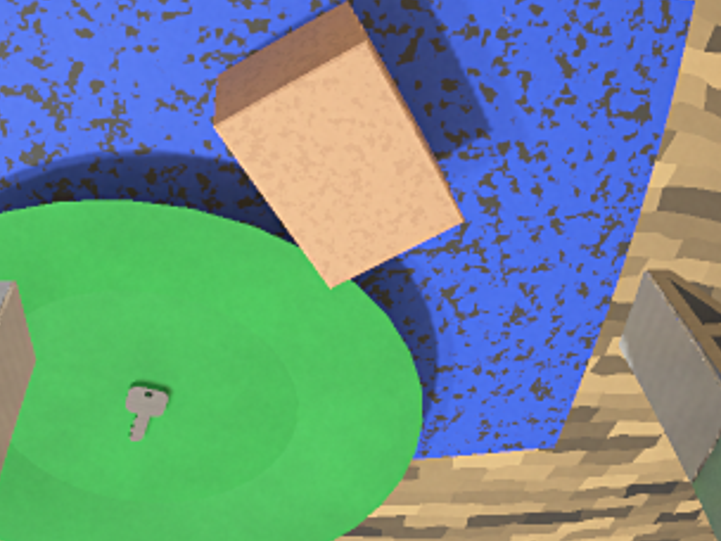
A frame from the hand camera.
Looking at this photo, is the box near (335,148) farther from the camera than the plate near (231,359)? -> no
How far away does the key near (145,404) sit from the point where this was shot? -> approximately 320 mm
What's the 3D distance the box near (335,148) to point (520,13)? -> approximately 87 mm
i need the depth for point (13,88) -> approximately 229 mm
Check which of point (693,506) and point (333,15) is farther from the camera. -> point (693,506)
What is the depth value of point (520,13)? -> approximately 240 mm
From this vantage point, how far off is point (150,252)? -> approximately 264 mm
What's the distance to point (715,65) from the camera position? -> approximately 264 mm
